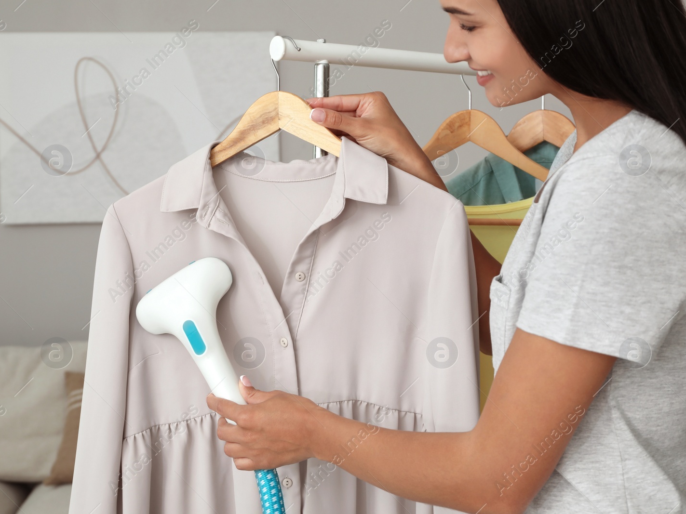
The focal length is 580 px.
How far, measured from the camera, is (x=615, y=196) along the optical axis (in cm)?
53

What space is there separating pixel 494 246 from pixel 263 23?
1508 mm

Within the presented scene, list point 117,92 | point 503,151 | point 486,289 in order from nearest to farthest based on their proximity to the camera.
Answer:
point 486,289
point 503,151
point 117,92

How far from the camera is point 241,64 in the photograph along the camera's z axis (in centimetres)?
227

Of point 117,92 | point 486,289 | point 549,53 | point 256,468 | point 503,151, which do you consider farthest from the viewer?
point 117,92

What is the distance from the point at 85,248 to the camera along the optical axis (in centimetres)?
236

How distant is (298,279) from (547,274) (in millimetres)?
380

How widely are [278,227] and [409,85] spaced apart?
1.63 metres

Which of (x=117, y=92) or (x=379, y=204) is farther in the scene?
(x=117, y=92)

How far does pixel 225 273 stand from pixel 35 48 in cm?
194

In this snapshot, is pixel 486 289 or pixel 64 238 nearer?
pixel 486 289

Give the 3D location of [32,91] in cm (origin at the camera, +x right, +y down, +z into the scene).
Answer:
(-120, -64, 225)

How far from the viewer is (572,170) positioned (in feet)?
1.91

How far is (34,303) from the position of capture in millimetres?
2357

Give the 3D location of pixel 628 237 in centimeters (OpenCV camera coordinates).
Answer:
(26, -2, 53)

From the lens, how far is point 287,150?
2.36m

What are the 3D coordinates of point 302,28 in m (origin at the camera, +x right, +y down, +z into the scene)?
(-0.16, -0.91, 2.31)

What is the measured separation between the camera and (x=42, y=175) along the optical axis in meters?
2.30

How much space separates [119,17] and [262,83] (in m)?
0.60

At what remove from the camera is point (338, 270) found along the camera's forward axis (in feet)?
2.77

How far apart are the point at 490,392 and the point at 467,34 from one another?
0.41m

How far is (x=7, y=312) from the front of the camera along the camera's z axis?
235 centimetres
